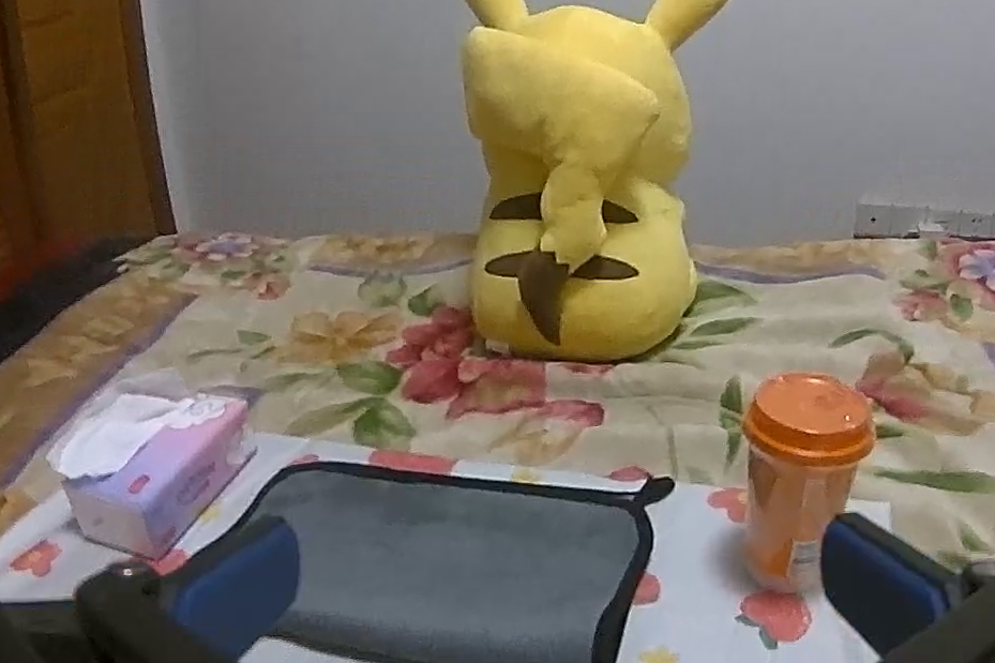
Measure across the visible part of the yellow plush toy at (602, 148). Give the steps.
True size ~ 36.2 cm
Endpoints: (600, 11), (607, 360)
Size in the image = sqrt((607 - 600)**2 + (360 - 11)**2) = 349 px
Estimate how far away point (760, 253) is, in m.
1.040
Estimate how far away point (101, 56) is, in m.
1.669
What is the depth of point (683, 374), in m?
0.796
